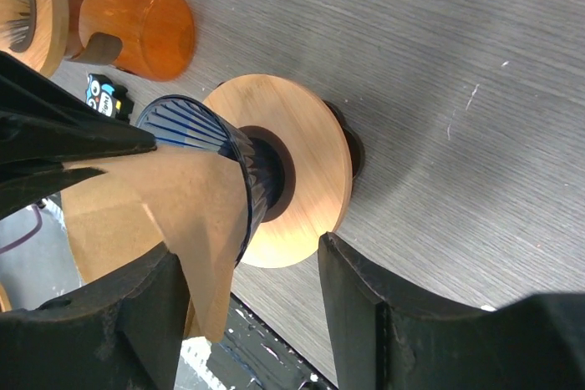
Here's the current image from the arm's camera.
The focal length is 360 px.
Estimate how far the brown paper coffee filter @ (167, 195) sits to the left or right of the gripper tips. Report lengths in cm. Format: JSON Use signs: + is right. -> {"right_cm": -3}
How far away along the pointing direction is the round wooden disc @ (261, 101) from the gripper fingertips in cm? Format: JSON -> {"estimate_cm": 10}
